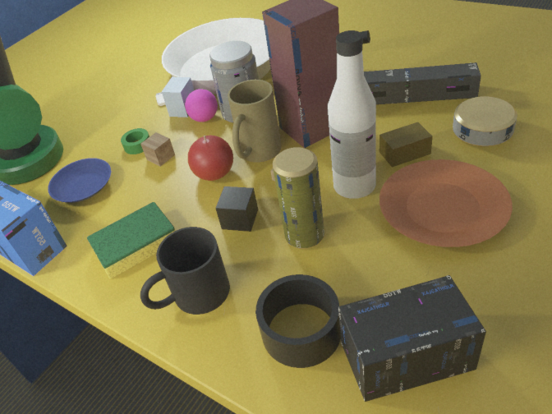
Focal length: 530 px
From the lens, the block at pixel (158, 149) is about eighty-five centimetres away.
From the block at pixel (158, 149) to the point at (457, 360) it is fifty-four centimetres.
The estimated distance from the point at (166, 261) to the box at pixel (5, 220) is twenty-three centimetres.
